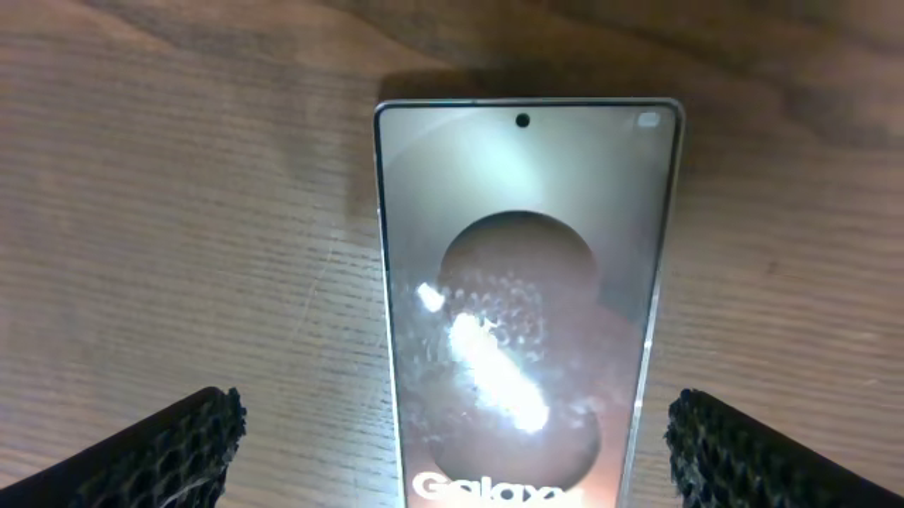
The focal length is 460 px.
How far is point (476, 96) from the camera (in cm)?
12.1
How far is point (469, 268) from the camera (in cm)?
13.0
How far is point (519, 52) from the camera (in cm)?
11.6
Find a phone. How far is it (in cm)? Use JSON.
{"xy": [526, 182], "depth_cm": 12.0}
